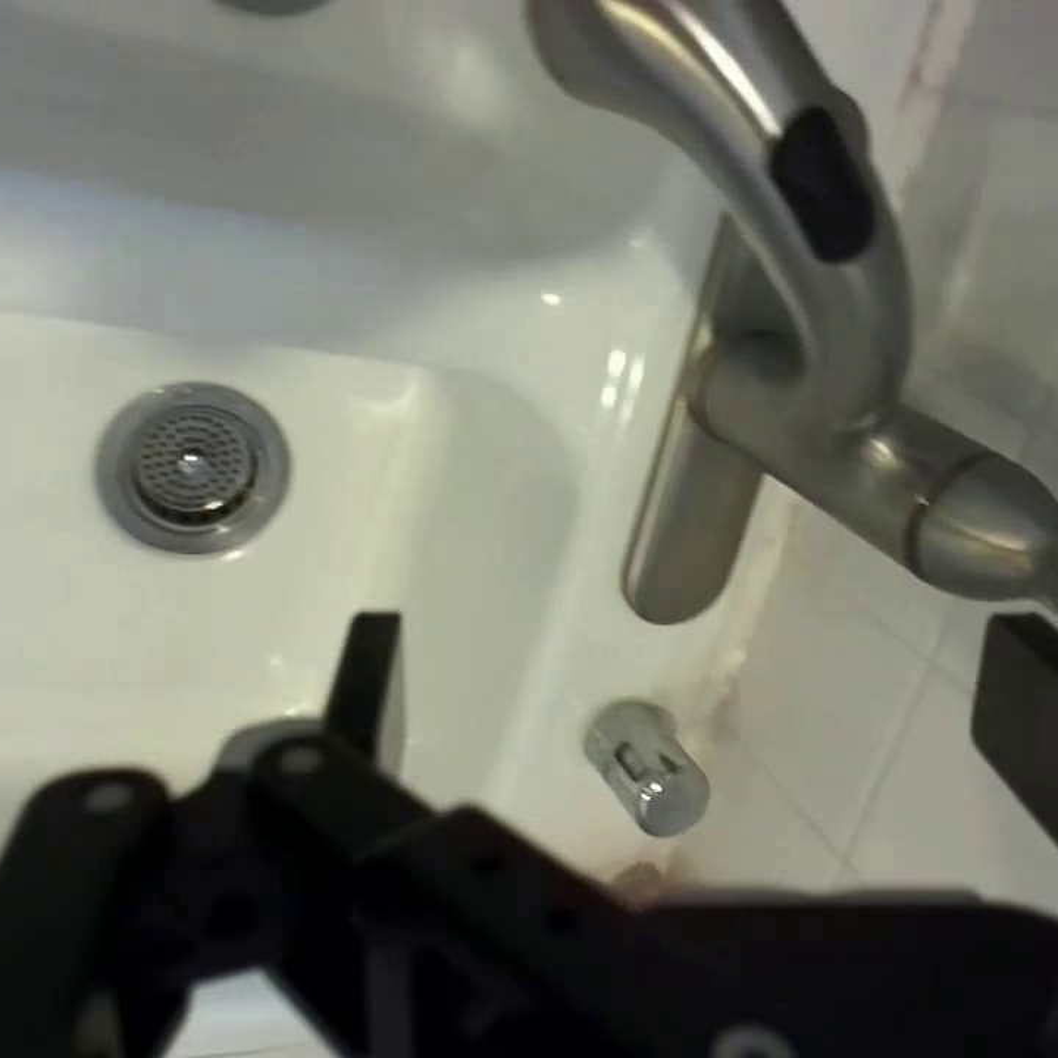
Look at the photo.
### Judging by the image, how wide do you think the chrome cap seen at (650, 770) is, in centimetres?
4.2 cm

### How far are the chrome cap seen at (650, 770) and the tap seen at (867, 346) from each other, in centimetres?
28.6 cm

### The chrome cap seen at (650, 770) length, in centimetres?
7.7 cm

